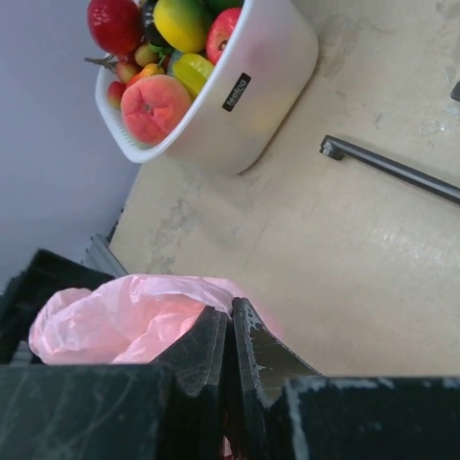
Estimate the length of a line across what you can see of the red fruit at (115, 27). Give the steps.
Actual size ≈ 7.0 cm
Endpoints: (89, 27), (142, 27)
Size in the image = 142 - 89 = 53 px
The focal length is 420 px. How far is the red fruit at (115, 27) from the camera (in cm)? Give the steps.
Distance from the camera = focal length * actual size / size in the image = 420 * 7.0 / 53 = 55.5 cm
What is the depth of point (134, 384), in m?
0.033
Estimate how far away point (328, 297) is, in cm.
43.6
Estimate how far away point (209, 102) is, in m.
0.455
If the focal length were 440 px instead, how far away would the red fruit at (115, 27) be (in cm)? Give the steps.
Distance from the camera = focal length * actual size / size in the image = 440 * 7.0 / 53 = 58.1 cm
